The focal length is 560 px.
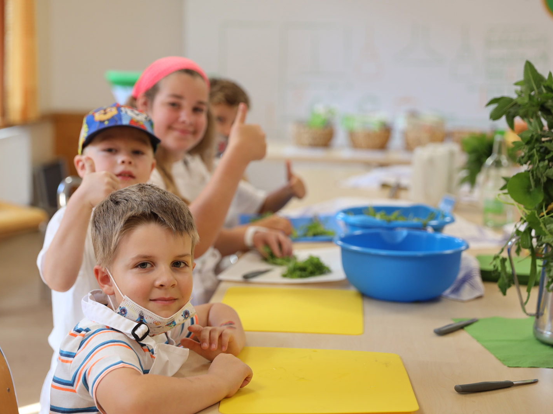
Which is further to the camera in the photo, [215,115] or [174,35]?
[174,35]

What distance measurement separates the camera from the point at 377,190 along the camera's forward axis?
2.66 meters

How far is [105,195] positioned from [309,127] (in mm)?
3265

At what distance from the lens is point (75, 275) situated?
1.00 metres

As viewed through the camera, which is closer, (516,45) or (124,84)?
(124,84)

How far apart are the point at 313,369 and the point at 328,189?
5.98 feet

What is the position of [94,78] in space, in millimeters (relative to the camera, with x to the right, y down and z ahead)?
(-1627, -1151, 5009)

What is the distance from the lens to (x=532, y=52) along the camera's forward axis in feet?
15.7

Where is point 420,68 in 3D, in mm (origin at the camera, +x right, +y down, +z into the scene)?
(1227, -1181, 4829)

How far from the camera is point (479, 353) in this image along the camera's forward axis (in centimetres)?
95

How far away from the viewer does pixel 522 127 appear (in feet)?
6.36

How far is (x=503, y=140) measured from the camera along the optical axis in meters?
2.07

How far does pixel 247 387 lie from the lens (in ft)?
2.62

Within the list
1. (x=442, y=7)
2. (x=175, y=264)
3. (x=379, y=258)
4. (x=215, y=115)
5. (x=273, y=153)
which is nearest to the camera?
(x=175, y=264)

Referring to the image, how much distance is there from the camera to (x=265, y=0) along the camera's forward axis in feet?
15.7

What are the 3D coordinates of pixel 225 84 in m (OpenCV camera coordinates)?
(-0.20, -0.47, 2.16)

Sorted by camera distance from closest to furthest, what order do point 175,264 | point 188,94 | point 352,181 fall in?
point 175,264 → point 188,94 → point 352,181

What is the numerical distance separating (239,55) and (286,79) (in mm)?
459

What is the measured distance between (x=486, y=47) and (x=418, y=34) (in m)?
0.58

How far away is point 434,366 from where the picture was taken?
0.89m

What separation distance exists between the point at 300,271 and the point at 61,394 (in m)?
0.69

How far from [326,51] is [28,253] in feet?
9.53

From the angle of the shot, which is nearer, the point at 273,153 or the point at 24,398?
the point at 24,398
